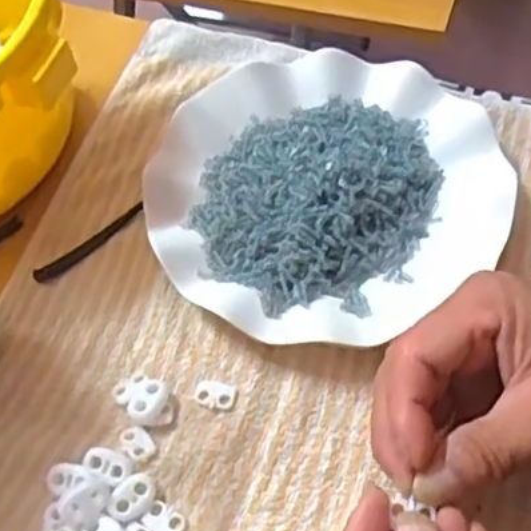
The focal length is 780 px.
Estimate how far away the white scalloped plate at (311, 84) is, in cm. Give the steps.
Edges: (142, 198), (518, 198)
Real size ~ 19.9 cm
Apparent size = 518 - 142 = 376 px
Depth = focal length * real size / apparent size = 780 * 19.9 / 376 = 41.3 cm
